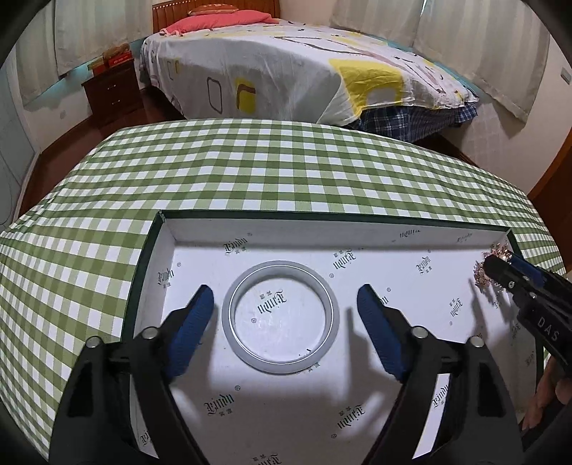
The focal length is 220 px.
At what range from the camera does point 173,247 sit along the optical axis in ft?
0.466

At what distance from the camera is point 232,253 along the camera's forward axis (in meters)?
0.147

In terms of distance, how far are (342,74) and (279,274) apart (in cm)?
29.5

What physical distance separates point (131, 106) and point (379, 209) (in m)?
1.976

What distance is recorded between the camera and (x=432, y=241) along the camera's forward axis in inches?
6.04

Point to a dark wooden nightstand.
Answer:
[110,89]

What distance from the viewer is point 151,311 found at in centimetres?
10.8

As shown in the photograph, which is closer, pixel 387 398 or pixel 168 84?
pixel 387 398

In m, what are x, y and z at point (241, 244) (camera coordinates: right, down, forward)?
(-0.030, 0.009, 0.148)

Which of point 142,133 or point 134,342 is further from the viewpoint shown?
point 142,133

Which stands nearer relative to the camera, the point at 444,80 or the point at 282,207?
the point at 282,207

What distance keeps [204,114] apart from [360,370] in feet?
2.631

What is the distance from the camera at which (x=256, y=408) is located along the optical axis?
0.307 feet

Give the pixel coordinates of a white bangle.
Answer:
[281, 316]

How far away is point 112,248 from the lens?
0.467 ft

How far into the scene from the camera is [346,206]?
0.189 meters

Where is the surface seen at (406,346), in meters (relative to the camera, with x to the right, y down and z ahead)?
(0.045, 0.043, 0.065)

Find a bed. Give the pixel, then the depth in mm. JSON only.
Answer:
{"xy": [286, 68], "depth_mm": 304}

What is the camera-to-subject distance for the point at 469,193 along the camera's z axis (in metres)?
0.243

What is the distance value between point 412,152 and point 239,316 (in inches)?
12.44
